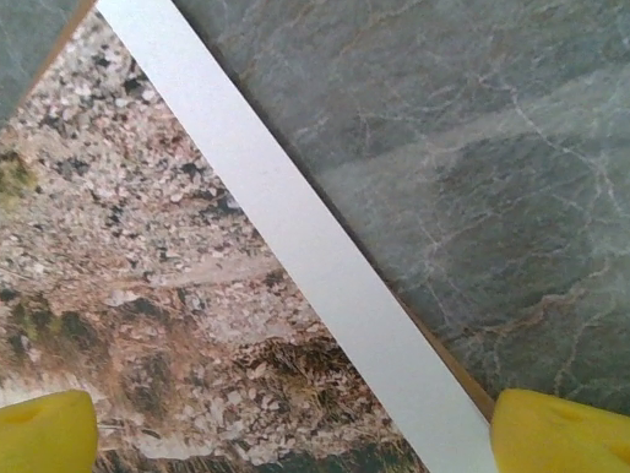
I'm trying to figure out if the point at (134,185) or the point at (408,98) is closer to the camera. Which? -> The point at (408,98).
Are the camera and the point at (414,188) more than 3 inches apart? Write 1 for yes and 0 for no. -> 1
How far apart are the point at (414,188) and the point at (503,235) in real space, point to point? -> 0.8 inches.
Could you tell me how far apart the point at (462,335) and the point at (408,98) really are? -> 1.9 inches.
